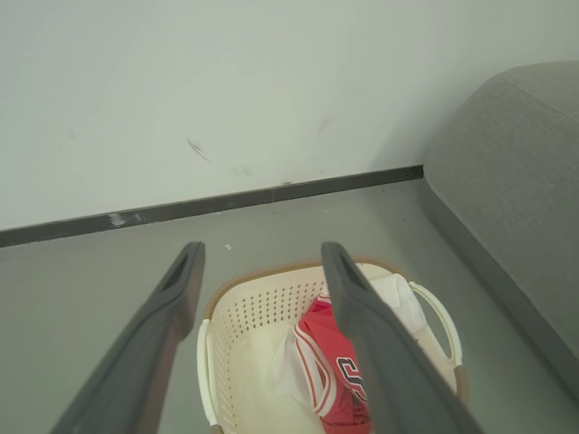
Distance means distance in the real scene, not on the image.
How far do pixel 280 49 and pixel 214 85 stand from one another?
0.390ft

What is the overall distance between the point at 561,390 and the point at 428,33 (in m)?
0.61

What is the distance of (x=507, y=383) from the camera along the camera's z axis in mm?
468

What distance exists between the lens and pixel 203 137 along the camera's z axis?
1.726ft

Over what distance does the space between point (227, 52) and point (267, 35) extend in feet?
0.21

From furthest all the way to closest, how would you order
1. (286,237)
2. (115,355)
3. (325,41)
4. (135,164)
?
(286,237) → (135,164) → (325,41) → (115,355)

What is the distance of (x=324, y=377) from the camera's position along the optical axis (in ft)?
1.30

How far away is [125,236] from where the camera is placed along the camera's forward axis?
1.982 ft

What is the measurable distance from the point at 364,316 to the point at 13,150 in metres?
0.61

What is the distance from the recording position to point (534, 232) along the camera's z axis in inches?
16.48

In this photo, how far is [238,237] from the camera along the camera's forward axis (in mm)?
620

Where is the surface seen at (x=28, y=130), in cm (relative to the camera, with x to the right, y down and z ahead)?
(-41.3, -13.7, 42.6)

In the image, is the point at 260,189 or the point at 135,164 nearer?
the point at 135,164

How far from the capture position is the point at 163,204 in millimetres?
613

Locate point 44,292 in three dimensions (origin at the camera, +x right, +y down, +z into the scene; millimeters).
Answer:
(-454, 141, 510)

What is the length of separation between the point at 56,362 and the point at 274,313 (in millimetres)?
356

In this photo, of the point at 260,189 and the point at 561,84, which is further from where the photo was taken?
the point at 260,189

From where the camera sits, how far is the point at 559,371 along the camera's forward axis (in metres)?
0.45

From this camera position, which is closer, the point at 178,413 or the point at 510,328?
the point at 178,413

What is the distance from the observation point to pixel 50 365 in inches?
17.07

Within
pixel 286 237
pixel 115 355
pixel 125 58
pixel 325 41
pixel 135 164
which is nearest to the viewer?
pixel 115 355

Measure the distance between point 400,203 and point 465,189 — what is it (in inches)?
7.97

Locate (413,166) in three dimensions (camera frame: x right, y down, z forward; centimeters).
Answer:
(30.7, -12.5, 75.1)
